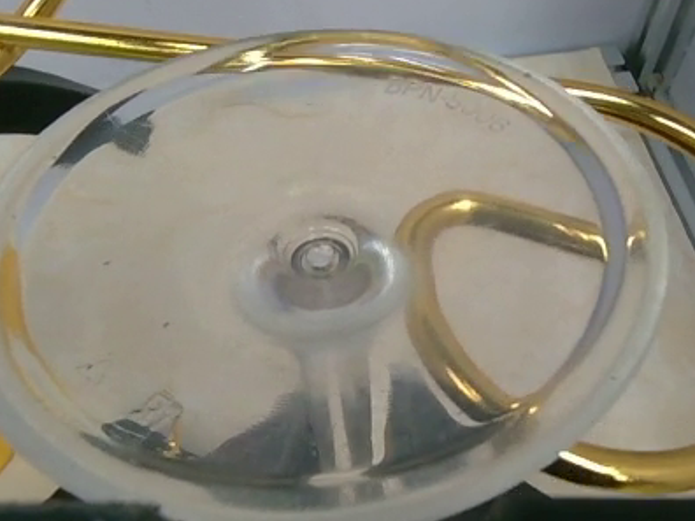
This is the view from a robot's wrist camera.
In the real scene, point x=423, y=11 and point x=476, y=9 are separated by 3.8 centimetres, point to point.
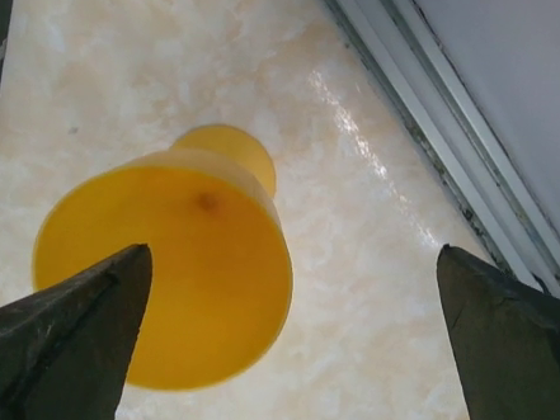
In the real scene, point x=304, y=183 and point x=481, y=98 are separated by 13.4 centimetres, point to point.
